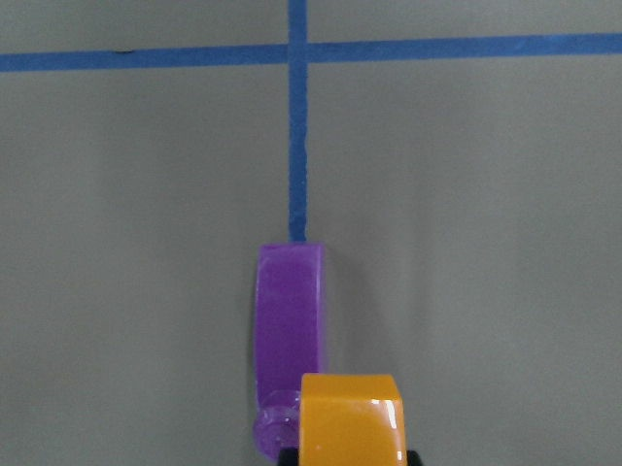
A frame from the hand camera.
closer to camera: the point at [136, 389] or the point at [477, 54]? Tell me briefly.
The point at [477, 54] is in front.
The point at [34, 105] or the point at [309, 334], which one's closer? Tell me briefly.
The point at [309, 334] is the nearer one.
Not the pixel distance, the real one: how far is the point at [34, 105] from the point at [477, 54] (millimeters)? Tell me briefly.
About 238 mm, straight-line.
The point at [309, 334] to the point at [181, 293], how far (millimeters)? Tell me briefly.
My estimate is 84 mm.
